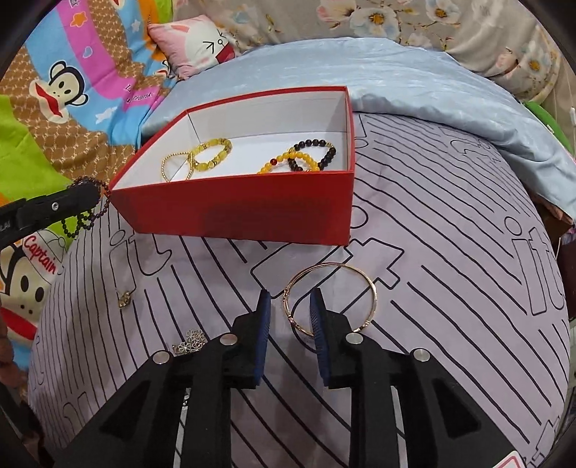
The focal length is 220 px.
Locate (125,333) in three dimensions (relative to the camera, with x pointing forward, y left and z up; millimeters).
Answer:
(146, 145, -81)

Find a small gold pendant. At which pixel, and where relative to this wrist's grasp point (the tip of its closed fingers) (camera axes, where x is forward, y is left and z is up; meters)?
(125, 299), offset (0.033, 0.154, -0.017)

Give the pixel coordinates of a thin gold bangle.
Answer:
(331, 297)

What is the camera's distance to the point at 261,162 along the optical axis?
9.51 inches

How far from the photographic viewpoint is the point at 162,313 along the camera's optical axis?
15.4cm

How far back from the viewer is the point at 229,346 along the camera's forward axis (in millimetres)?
72

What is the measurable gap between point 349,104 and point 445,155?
14.2cm

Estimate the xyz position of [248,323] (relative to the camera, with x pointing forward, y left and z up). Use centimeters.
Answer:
(8.9, 1.7, -3.4)

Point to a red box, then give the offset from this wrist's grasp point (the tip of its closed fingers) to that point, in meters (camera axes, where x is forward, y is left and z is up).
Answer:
(234,212), offset (0.023, 0.039, 0.057)

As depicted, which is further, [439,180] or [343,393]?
[439,180]

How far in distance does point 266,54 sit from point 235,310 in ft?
3.092

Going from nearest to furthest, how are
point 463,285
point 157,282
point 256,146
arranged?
point 463,285 → point 157,282 → point 256,146

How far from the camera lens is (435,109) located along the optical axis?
0.242 meters

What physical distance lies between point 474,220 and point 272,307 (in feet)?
0.629

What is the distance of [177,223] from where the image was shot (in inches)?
7.04

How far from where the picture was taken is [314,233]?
15.5 centimetres

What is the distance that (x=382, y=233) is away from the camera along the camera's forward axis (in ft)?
0.534

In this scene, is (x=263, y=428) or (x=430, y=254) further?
(x=430, y=254)

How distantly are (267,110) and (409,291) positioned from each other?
261 millimetres

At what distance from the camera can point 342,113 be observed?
23.9cm
